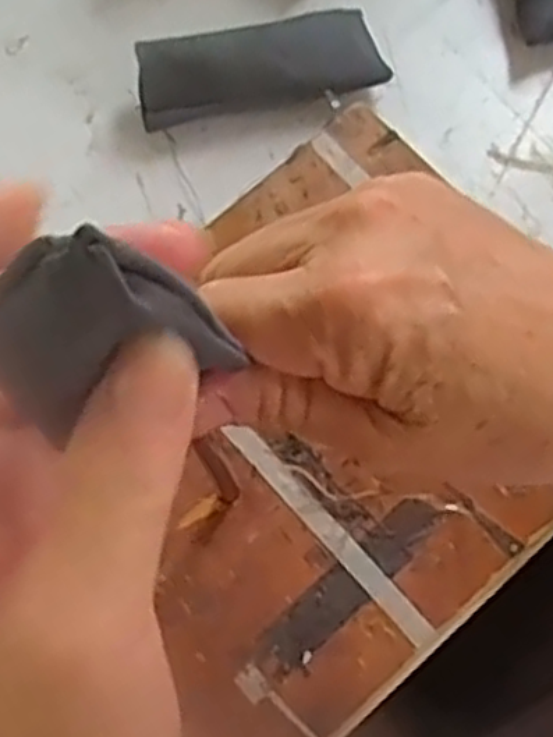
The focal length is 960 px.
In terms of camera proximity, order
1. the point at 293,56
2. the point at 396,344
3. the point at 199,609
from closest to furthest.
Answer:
the point at 396,344
the point at 199,609
the point at 293,56

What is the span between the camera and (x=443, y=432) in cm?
20.6

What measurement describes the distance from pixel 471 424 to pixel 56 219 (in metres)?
0.260

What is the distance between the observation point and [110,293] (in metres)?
0.146

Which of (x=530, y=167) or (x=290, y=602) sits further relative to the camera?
(x=530, y=167)

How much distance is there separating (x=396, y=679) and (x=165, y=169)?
229 millimetres

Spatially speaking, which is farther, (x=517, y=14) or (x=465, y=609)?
(x=517, y=14)

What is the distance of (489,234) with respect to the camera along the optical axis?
223 mm

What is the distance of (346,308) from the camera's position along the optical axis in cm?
19.3

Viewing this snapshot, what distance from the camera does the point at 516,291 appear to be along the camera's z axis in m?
0.209

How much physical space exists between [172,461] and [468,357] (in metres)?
0.069

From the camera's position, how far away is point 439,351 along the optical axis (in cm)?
19.7

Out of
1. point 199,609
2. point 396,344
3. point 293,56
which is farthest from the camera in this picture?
point 293,56

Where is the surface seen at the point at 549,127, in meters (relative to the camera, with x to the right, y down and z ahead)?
(0.118, -0.104, 0.419)

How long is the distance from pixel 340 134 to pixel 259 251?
0.655 ft

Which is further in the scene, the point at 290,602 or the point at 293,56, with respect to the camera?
the point at 293,56

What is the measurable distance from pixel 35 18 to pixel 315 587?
28.3 centimetres

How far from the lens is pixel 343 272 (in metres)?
0.195

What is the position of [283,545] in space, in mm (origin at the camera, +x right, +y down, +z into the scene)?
(3, 66, 359)

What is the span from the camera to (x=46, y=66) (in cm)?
42.9

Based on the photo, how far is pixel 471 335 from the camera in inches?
7.83

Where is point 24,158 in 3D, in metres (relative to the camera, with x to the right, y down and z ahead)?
(-0.110, -0.092, 0.416)

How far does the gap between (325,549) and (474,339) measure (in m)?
0.178
